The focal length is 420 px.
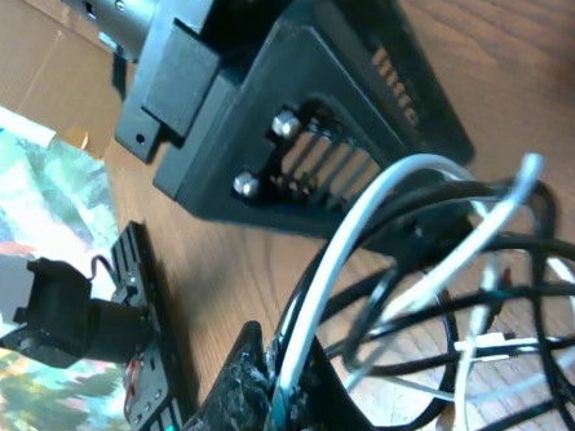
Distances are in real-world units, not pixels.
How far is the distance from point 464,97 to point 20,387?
108.9cm

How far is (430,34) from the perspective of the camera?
0.356 m

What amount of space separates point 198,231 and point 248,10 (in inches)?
16.42

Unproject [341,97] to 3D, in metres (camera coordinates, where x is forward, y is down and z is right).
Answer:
(0.093, -0.026, 0.012)

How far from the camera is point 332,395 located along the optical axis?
6.3 cm

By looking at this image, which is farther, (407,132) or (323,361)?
(407,132)

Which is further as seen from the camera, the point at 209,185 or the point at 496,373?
the point at 496,373

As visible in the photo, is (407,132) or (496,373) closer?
(407,132)

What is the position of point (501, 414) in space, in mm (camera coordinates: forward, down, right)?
(226, 105, 113)

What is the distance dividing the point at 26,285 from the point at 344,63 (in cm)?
37.4

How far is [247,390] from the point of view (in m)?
0.064

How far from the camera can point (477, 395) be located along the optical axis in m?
0.237

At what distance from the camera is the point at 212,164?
0.105 metres

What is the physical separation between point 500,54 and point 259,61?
27.8 cm

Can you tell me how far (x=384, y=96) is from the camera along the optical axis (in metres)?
0.097

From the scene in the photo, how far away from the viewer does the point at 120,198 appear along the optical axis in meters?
0.730

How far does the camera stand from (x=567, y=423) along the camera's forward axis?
0.203 meters

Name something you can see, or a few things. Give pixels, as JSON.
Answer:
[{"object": "white cable", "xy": [343, 240]}]
